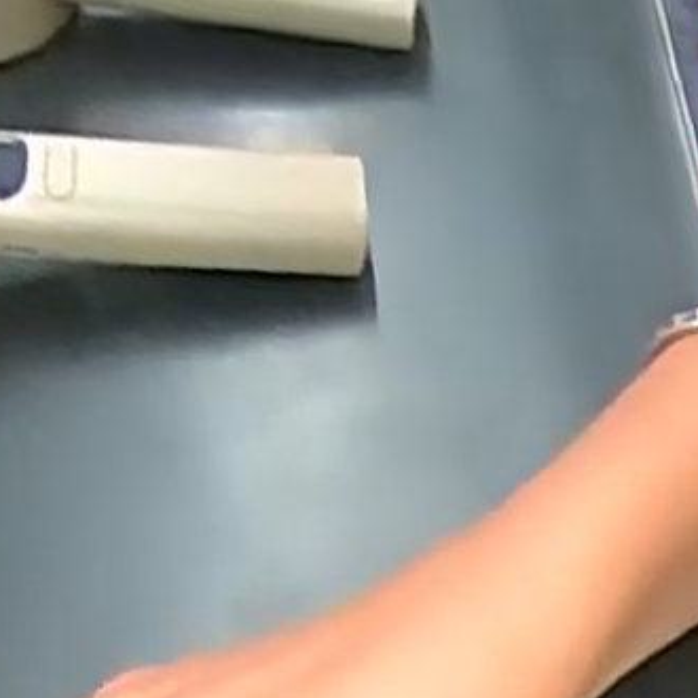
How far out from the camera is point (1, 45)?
1.505 feet

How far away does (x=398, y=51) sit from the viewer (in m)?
0.456

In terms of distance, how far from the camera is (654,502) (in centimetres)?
29.3

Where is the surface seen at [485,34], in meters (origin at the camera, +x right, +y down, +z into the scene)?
(0.040, -0.091, 0.450)

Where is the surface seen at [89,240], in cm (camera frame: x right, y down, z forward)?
(-6.5, -2.7, 39.5)

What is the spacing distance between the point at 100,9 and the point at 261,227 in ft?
0.326

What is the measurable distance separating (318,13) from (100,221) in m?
0.101

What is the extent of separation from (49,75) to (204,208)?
0.309ft

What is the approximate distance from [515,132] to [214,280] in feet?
0.321

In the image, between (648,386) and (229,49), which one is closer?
(648,386)

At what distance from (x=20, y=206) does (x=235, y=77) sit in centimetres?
9.7

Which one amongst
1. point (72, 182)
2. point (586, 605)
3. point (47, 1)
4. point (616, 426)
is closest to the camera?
point (586, 605)

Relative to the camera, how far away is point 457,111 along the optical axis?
452 mm

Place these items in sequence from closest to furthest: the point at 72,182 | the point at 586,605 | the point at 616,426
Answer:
1. the point at 586,605
2. the point at 616,426
3. the point at 72,182

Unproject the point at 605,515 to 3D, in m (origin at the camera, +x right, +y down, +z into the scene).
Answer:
(0.049, 0.032, 0.294)

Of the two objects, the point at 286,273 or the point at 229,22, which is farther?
the point at 229,22

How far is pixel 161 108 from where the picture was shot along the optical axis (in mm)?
468

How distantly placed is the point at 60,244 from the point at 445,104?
0.413 ft

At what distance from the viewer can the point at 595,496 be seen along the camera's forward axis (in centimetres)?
29.8

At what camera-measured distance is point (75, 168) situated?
394 millimetres

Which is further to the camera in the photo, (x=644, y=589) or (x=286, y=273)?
(x=286, y=273)

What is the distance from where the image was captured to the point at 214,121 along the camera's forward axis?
46.9cm

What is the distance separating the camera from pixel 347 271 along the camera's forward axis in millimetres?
409
